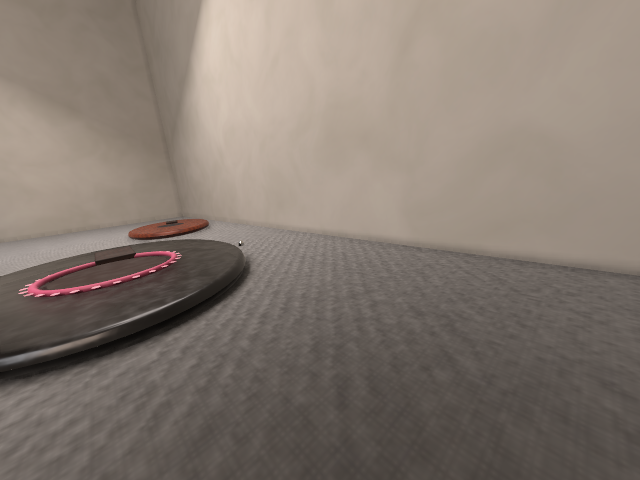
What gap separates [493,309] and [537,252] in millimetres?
357

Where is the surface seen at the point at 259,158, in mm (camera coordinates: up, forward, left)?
(558, 1669, 414)

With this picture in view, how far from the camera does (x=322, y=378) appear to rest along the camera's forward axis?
36.3cm

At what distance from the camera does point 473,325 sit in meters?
0.452

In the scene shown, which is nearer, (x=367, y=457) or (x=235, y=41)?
(x=367, y=457)

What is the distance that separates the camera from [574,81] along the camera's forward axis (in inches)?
22.86

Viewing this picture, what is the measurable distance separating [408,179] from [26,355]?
1.077 m

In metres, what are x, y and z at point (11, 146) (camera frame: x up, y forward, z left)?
(0.919, 2.400, 3.034)

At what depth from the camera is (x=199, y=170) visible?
2578 millimetres

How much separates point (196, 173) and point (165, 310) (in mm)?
2519

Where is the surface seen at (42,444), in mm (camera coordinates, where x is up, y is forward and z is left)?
(-254, 303, 344)

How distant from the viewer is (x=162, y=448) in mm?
284

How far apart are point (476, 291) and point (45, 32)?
14.075 ft

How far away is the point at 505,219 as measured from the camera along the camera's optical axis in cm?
73.9

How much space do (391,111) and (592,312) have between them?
0.813m

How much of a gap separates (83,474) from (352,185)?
108.8cm

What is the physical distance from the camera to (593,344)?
1.241 feet

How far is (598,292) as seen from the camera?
52.1 centimetres

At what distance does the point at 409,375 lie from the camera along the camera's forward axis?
0.353 m

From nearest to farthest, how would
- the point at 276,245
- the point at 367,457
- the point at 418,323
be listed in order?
the point at 367,457
the point at 418,323
the point at 276,245

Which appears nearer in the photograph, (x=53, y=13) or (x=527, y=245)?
(x=527, y=245)

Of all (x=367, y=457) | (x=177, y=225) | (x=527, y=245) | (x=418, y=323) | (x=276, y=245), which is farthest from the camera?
(x=177, y=225)
